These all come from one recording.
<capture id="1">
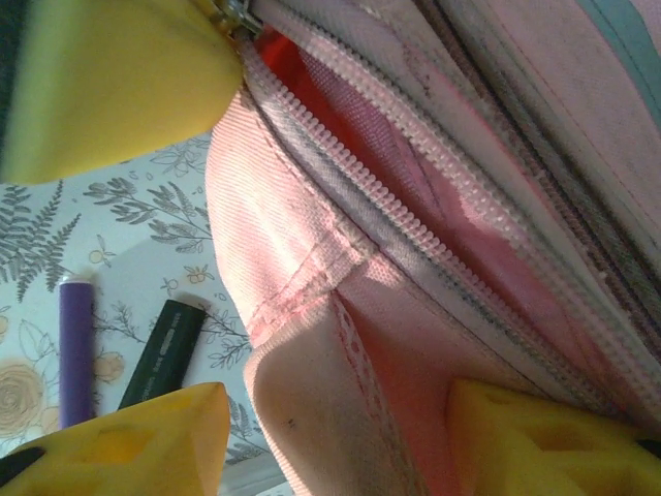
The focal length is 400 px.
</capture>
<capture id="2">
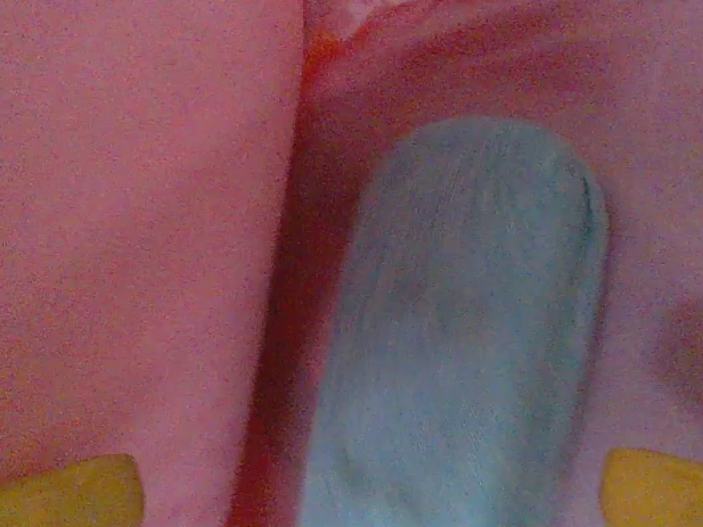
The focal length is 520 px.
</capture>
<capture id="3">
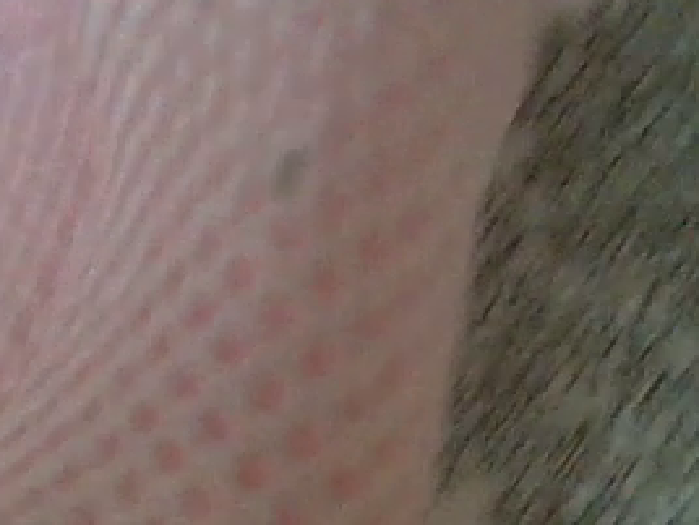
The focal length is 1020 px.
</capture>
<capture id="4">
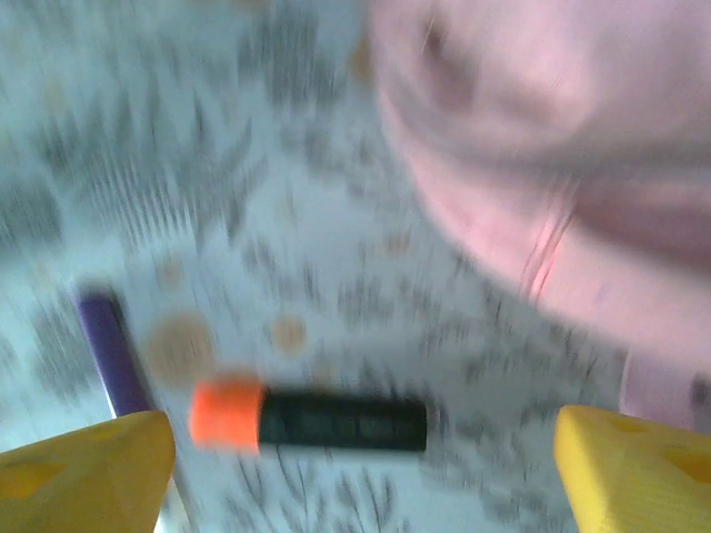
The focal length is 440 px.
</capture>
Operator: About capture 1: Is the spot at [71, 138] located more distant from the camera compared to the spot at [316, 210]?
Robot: no
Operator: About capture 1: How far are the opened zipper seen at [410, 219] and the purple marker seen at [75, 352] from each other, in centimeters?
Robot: 22.2 cm
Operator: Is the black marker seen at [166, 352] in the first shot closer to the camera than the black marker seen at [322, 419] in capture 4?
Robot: no
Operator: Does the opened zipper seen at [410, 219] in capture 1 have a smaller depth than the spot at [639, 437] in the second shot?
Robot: yes
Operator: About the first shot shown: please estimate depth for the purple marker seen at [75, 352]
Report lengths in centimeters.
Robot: 21.8 cm
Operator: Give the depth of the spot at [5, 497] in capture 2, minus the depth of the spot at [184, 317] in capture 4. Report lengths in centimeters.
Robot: -14.8 cm
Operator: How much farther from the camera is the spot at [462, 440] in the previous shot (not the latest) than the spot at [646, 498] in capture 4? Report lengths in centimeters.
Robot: 8.9 cm
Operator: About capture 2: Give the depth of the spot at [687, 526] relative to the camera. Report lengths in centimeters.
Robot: 6.8 cm
